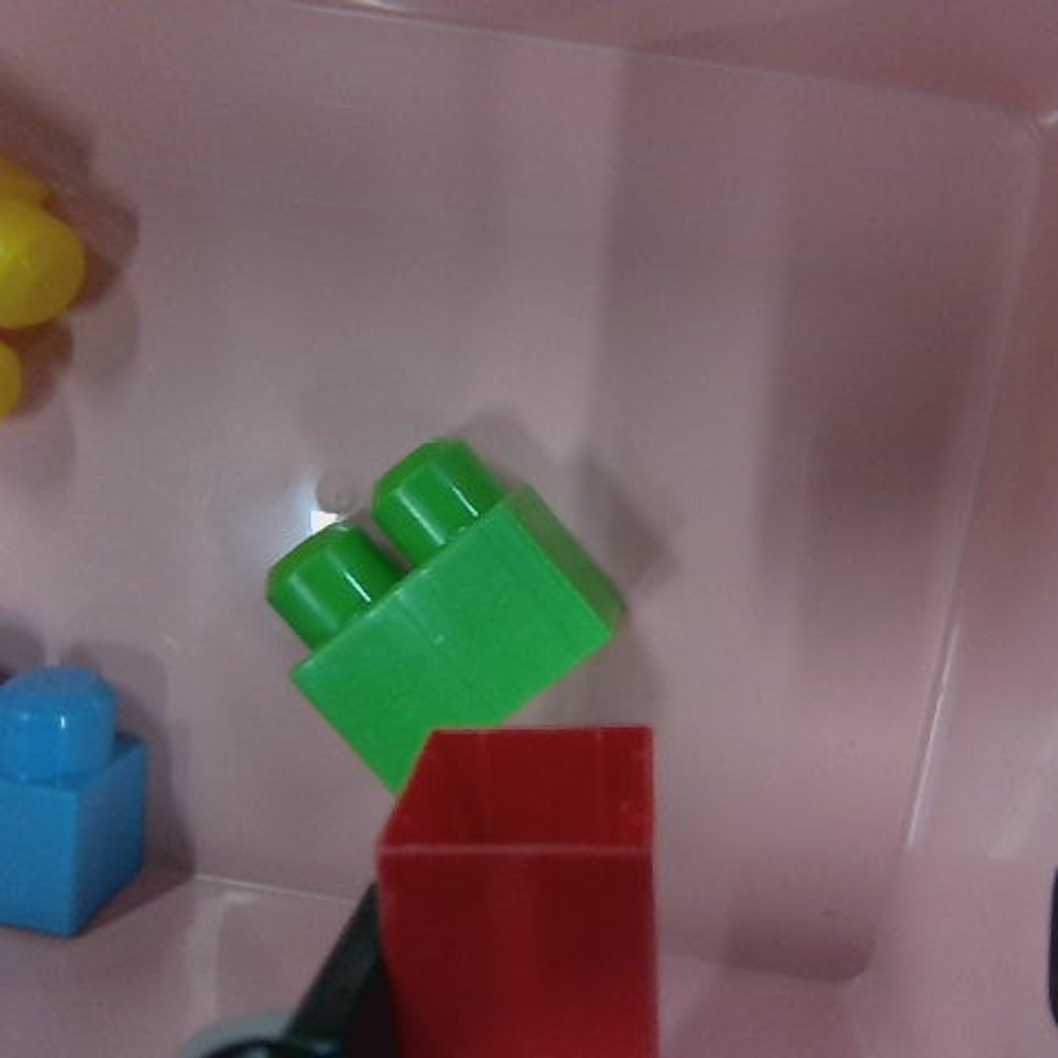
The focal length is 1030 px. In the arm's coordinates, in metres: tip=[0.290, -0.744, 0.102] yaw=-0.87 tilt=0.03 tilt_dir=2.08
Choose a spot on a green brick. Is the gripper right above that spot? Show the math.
Green brick: at (441, 631)
Spot straight below the gripper: (718, 716)
Error right in the picture ≈ -0.061 m
Error up in the picture ≈ 0.030 m
Picture right, in the arm's axes = (cos(yaw), sin(yaw)) = (cos(-0.87), sin(-0.87)) = (0.645, -0.764)
Picture up, in the arm's axes = (-sin(yaw), cos(yaw)) = (0.764, 0.645)
Move = error right × picture right + error up × picture up = -0.061 × (0.645, -0.764) + 0.030 × (0.764, 0.645) = (-0.016, 0.066) m
Goal = tip + move = (0.290, -0.744) + (-0.016, 0.066) = (0.274, -0.678) m
Distance to move = √((-0.016)² + 0.066²) = 0.068 m
Lined up (within 0.02 m)? 0.068 ≥ 0.02, so no
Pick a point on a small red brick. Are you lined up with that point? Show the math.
Small red brick: at (521, 907)
Spot straight below the gripper: (718, 716)
Error right in the picture ≈ -0.026 m
Error up in the picture ≈ 0.017 m, after correcting for the viewing angle (in raw pixels, the point is below the landing spot)
Picture right, in the arm's axes = (cos(yaw), sin(yaw)) = (cos(-0.87), sin(-0.87)) = (0.645, -0.764)
Picture up, in the arm's axes = (-sin(yaw), cos(yaw)) = (0.764, 0.645)
Move = error right × picture right + error up × picture up = -0.026 × (0.645, -0.764) + 0.017 × (0.764, 0.645) = (-0.004, 0.031) m
Goal = tip + move = (0.290, -0.744) + (-0.004, 0.031) = (0.286, -0.713) m
Distance to move = √((-0.004)² + 0.031²) = 0.031 m
Lined up (within 0.02 m)? 0.031 ≥ 0.02, so no
